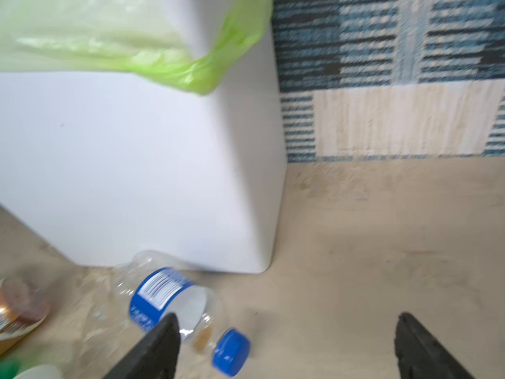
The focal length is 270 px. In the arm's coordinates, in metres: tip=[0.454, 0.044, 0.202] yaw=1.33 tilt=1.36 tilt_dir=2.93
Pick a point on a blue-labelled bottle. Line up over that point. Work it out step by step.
Blue-labelled bottle: pixel (165, 300)
Going straight down, the gripper lands: below the picture
Gap right in the picture ≈ -0.124 m
Gap up in the picture ≈ 0.085 m
Picture right, in the arm's axes = (cos(yaw), sin(yaw)) = (cos(1.33), sin(1.33)) = (0.238, 0.971)
Picture up, in the arm's axes = (-sin(yaw), cos(yaw)) = (-0.971, 0.238)
Move = gap right · picture right + gap up · picture up = -0.124 · (0.238, 0.971) + 0.085 · (-0.971, 0.238) = (-0.112, -0.100) m
New position = tip + move = (0.454, 0.044) + (-0.112, -0.100) = (0.342, -0.056) m
Length of the move = √((-0.112)² + (-0.100)²) = 0.150 m
Already lined up (within 0.02 m)? 0.150 ≥ 0.02, so no
